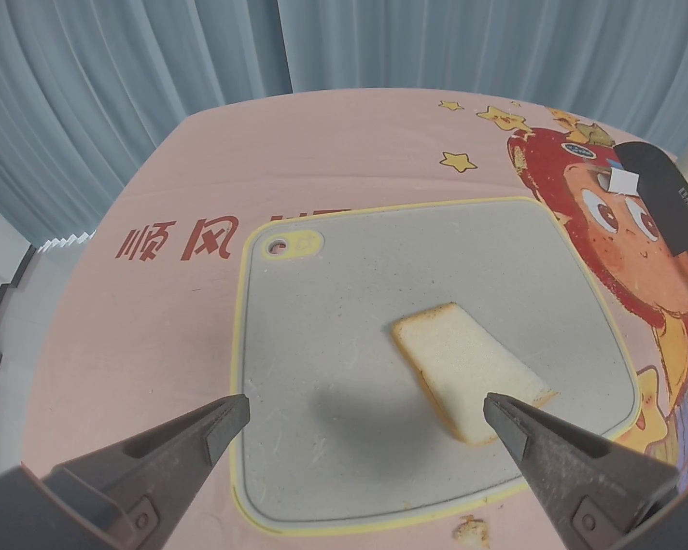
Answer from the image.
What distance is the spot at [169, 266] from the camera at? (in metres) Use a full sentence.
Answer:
The spot at [169, 266] sits 0.188 m from the camera.
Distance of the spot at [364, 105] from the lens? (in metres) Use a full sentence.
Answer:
The estimated depth of the spot at [364, 105] from the camera is 0.317 m.
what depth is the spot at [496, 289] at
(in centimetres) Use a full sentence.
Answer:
The spot at [496, 289] appears at a camera distance of 14.7 cm.
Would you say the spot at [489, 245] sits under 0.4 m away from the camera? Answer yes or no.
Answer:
yes
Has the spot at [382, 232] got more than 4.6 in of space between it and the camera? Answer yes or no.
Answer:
yes
